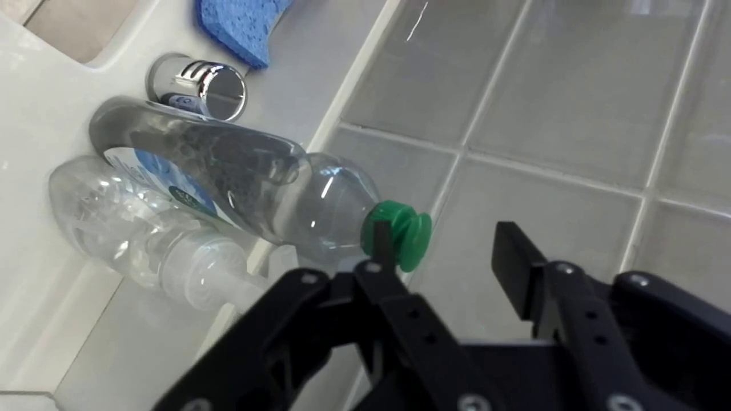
The depth of the point at column 649, row 194 is 21.6 centimetres.
The cap located at column 414, row 240 appears at a camera distance of 18.3 centimetres.
In the real scene, the point at column 566, row 247 and the cap located at column 414, row 240 are separated by 9.3 centimetres, point to point.
Of the two, the point at column 101, row 346 and the point at column 193, row 164, the farther is the point at column 101, row 346.
Of the point at column 65, row 65 and the point at column 587, row 377, the one nearer the lens is the point at column 587, row 377.
The actual distance between the point at column 101, row 346 and the point at column 193, row 164 is close to 17.8 centimetres.
